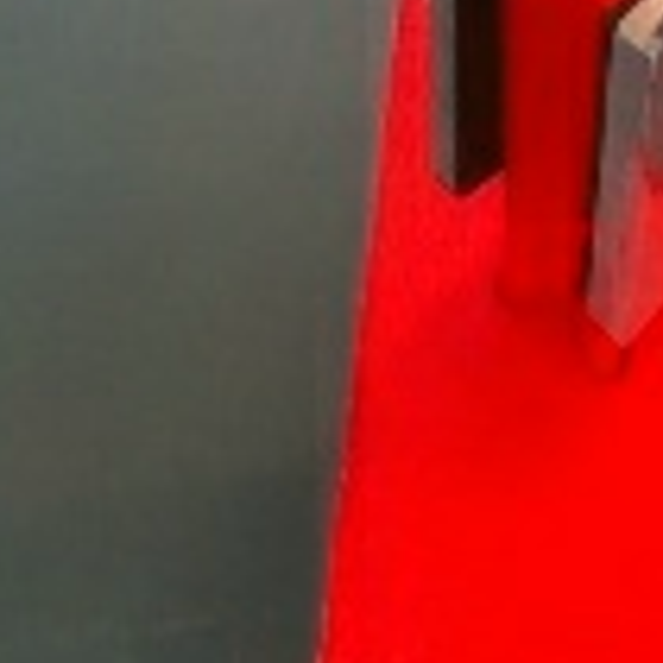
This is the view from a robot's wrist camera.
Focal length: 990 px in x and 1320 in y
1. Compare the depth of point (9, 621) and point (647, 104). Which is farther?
Point (9, 621), by depth.
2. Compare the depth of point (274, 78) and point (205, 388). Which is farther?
Point (274, 78), by depth.
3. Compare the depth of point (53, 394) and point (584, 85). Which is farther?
Point (53, 394), by depth.
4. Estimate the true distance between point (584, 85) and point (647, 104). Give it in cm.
Approximately 1.4 centimeters.
